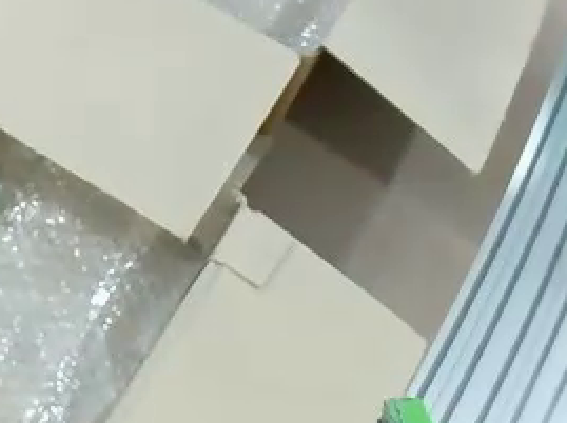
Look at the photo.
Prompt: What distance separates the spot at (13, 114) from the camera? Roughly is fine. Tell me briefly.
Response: Looks like 39 cm.

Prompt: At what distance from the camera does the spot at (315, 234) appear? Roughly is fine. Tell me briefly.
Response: 49 cm from the camera.

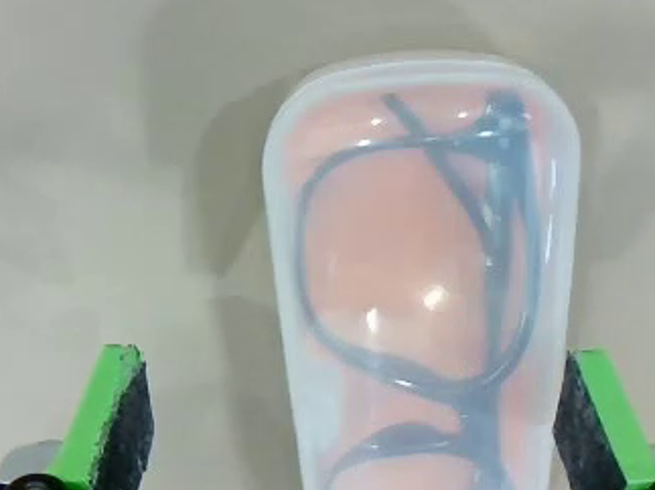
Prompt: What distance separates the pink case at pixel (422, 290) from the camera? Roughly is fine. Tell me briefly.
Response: Looks like 17 cm.

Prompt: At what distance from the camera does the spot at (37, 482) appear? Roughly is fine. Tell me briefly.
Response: 10 cm from the camera.

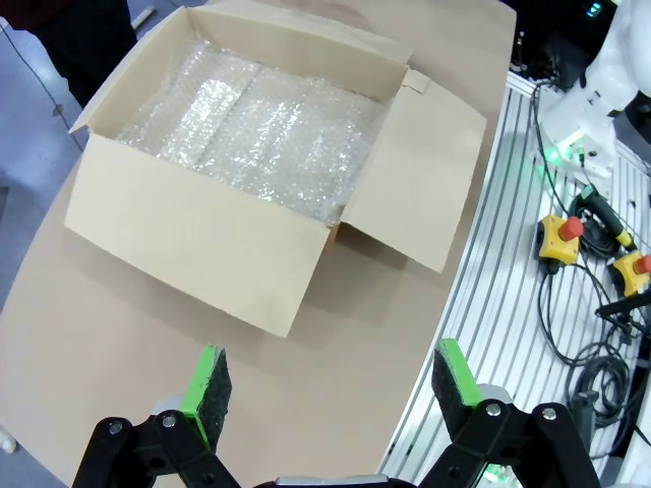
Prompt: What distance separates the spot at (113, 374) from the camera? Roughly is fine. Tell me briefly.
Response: Looks like 40 cm.

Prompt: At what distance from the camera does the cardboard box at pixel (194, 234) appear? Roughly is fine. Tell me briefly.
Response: 38 cm from the camera.

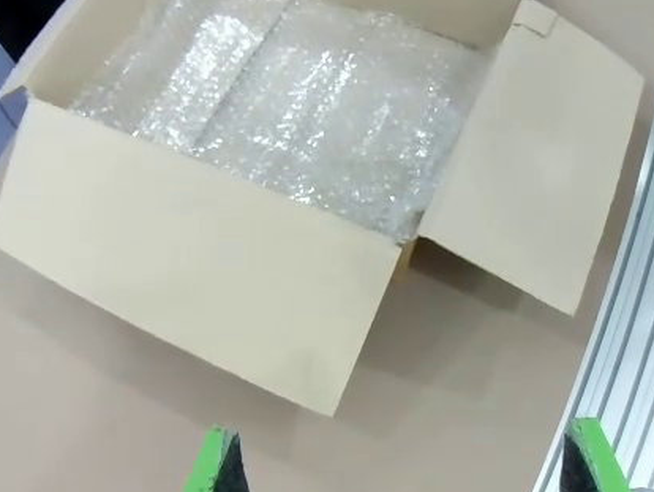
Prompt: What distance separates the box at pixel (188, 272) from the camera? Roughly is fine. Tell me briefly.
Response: Looks like 40 cm.

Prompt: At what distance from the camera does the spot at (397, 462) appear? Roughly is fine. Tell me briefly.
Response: 41 cm from the camera.

